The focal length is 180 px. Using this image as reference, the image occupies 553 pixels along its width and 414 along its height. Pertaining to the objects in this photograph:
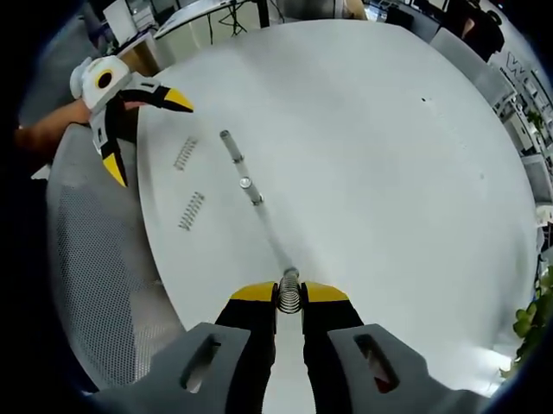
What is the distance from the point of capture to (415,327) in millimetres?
159

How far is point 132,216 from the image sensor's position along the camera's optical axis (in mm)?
231

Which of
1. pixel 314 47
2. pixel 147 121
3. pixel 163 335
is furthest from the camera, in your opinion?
pixel 314 47

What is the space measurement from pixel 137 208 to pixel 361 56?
591mm

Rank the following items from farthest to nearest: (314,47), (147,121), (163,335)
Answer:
(314,47) → (147,121) → (163,335)

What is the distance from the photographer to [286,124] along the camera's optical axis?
0.828 ft

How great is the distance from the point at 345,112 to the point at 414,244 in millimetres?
224

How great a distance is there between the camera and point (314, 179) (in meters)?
0.23

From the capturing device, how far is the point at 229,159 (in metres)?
0.24

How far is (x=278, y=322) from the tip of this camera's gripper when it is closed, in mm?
94

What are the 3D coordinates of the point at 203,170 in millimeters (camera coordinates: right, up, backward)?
(-113, 47, -239)

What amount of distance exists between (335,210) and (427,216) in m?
0.14

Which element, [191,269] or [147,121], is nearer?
[191,269]

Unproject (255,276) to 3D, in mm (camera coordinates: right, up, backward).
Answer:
(-32, -84, -197)

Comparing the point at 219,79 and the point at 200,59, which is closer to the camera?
the point at 219,79

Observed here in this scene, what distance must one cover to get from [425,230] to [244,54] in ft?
1.69

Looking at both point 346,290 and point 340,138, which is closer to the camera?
point 346,290

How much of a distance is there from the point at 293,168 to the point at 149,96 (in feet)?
0.76

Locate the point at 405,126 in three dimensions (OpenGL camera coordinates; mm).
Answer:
(214, 135, -247)

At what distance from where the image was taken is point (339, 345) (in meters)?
0.05

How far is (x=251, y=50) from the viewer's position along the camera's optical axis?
334 millimetres

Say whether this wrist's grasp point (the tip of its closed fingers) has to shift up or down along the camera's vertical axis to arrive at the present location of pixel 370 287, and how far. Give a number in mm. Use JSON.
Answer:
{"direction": "down", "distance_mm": 39}

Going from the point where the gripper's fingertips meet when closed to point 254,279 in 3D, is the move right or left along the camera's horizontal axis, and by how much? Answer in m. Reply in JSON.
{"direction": "left", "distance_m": 0.037}

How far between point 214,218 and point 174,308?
142 mm

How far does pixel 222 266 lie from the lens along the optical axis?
0.20 metres

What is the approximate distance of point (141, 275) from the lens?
194 mm

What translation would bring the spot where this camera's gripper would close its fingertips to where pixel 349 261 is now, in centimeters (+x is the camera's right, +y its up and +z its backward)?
(7.3, -0.6, -7.0)
